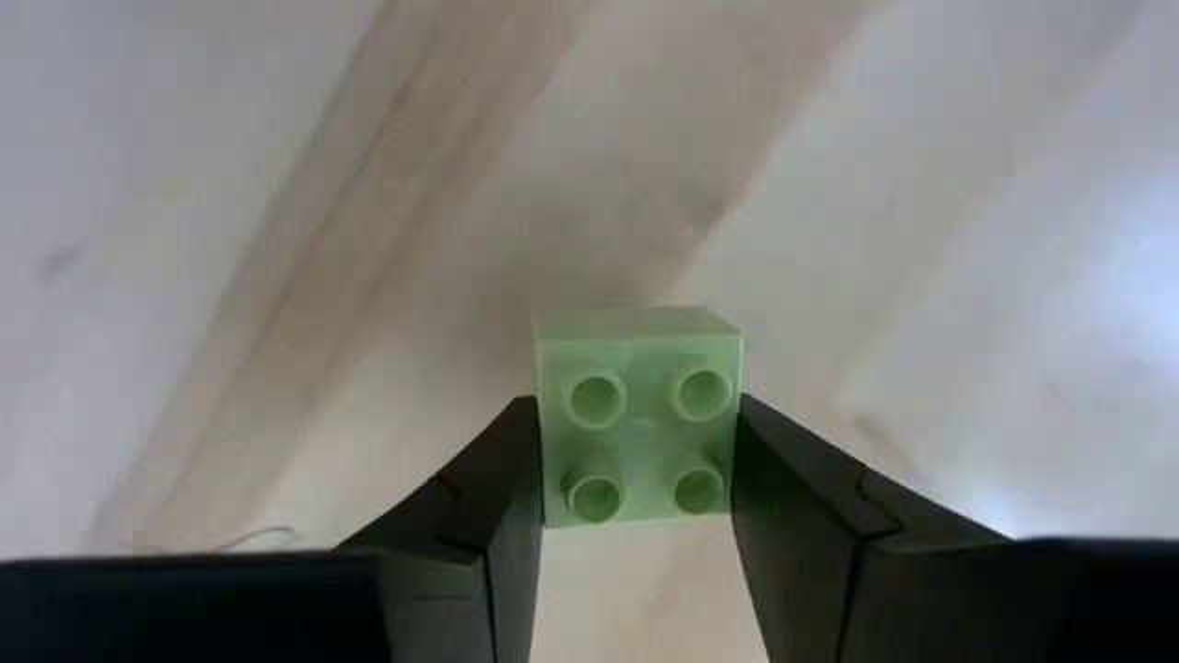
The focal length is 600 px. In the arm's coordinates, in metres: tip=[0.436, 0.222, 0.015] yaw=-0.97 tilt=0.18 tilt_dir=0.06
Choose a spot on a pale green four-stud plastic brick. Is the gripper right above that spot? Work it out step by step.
Pale green four-stud plastic brick: at (636, 365)
Going straight down, the gripper lands at: (645, 431)
Error right in the picture ≈ -0.004 m
Error up in the picture ≈ 0.016 m
Picture right, in the arm's axes = (cos(yaw), sin(yaw)) = (cos(-0.97), sin(-0.97)) = (0.565, -0.825)
Picture up, in the arm's axes = (-sin(yaw), cos(yaw)) = (0.825, 0.565)
Move = error right * picture right + error up * picture up = -0.004 * (0.565, -0.825) + 0.016 * (0.825, 0.565) = (0.011, 0.012) m
Target = tip + move = (0.436, 0.222) + (0.011, 0.012) = (0.447, 0.234) m
Length of the move = sqrt(0.011^2 + 0.012^2) = 0.016 m
Lined up (within 0.02 m)? 0.016 < 0.02, so yes
